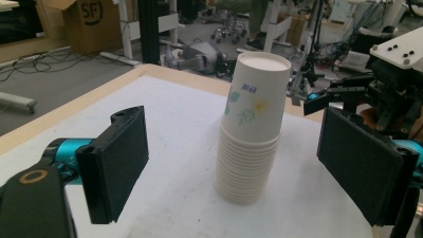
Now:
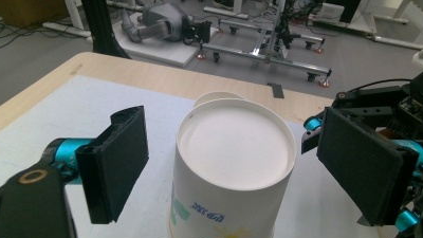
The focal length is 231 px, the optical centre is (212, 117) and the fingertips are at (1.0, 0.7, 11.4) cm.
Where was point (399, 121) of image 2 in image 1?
[369, 94]
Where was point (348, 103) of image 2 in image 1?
[338, 86]
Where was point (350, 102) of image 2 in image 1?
[339, 85]
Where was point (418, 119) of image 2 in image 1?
[379, 90]
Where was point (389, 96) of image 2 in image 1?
[364, 81]
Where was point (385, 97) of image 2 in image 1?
[361, 82]
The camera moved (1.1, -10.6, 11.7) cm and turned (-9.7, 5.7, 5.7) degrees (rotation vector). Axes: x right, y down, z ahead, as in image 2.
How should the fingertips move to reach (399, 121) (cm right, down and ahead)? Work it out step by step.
In image 1: (369, 94)
Lens distortion: small
With the camera's turn undone = (369, 94) rotated by (9.7, -5.7, -5.7) degrees = (338, 42)
Disparity in y = 42 - 121 = -79 px
Pixels from centre = 42 - 117 = -75 px
Depth = (focal length * move down - pixels from centre * move ahead) / disparity = (231 * (-10.6) - (-75) * 11.7) / (-79) = (-2448.6 - (-877.5)) / (-79) = -1571.1 / (-79) = 19.9 cm
Right of the camera: about 16.3 cm
Down from the camera: about 0.3 cm
From the fingertips = (right, down, depth) - fingertips = (16.3, 0.3, 19.9) - (1.0, 0.7, 11.4) = (15.3, -0.4, 8.5) cm
Between the fingers? no
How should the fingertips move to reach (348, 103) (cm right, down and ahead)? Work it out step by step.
In image 1: (338, 86)
Lens distortion: small
With the camera's turn undone = (338, 86) rotated by (9.7, -5.7, -5.7) degrees = (309, 36)
Disparity in y = 36 - 103 = -67 px
Pixels from centre = 36 - 117 = -81 px
Depth = (focal length * move down - pixels from centre * move ahead) / disparity = (231 * (-10.6) - (-81) * 11.7) / (-67) = (-2448.6 - (-947.7)) / (-67) = -1500.9 / (-67) = 22.4 cm
Right of the camera = (x - centre x) * depth / focal length = (348 - 212) * 22.4 / 231 = 13.2 cm
Down from the camera = (y - centre y) * depth / focal length = (103 - 117) * 22.4 / 231 = -1.4 cm
From the fingertips = (right, down, depth) - fingertips = (13.2, -1.4, 22.4) - (1.0, 0.7, 11.4) = (12.2, -2.1, 11.0) cm
Between the fingers? no
